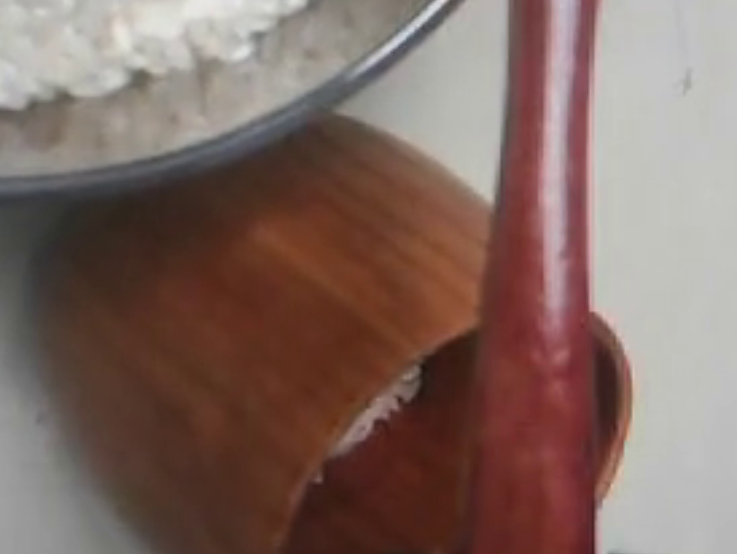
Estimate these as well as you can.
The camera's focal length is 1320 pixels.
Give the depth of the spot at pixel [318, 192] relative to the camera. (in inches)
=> 7.4 inches
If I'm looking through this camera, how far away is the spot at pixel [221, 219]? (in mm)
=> 186 millimeters
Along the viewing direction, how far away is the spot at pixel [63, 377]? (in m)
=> 0.202 meters
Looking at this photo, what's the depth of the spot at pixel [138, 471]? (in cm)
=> 18.8 centimeters
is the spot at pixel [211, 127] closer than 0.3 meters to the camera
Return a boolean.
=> true
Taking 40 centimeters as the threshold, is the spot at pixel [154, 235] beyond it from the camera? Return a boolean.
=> false
